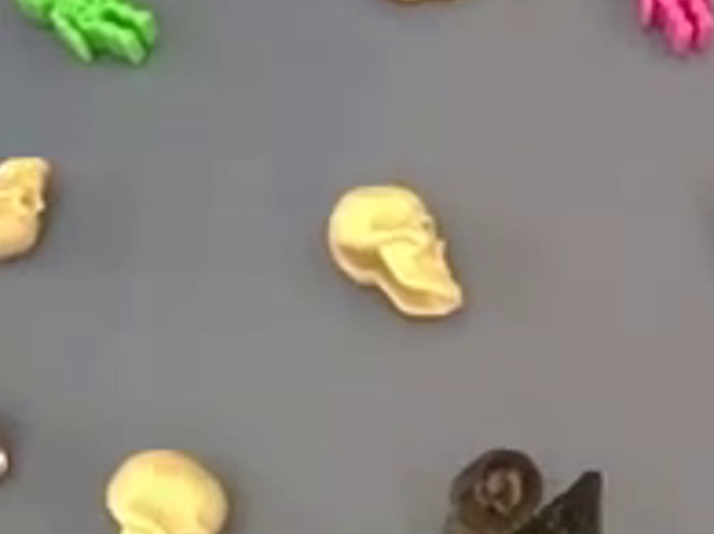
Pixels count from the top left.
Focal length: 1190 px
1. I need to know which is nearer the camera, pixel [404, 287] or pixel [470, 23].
pixel [404, 287]
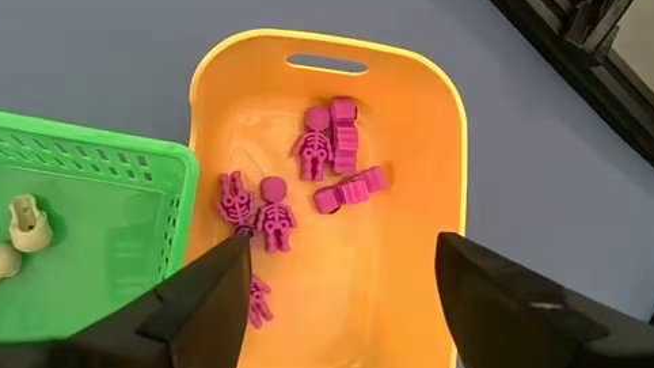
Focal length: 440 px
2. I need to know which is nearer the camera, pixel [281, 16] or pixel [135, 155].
pixel [135, 155]
